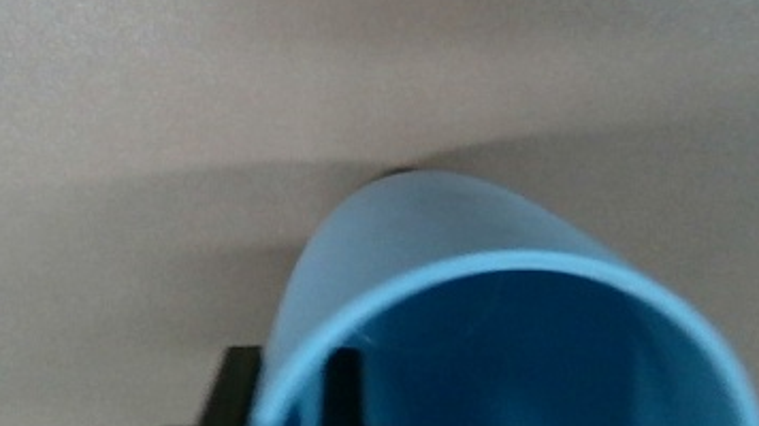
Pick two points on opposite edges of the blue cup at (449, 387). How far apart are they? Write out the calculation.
Physical span ≈ 7.2 cm
Edges: (255, 402), (737, 365)
Span in the image = √((737 - 255)² + (402 - 365)²) = 483 px
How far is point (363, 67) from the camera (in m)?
0.203
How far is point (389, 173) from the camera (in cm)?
20.8
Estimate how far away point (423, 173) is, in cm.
20.4
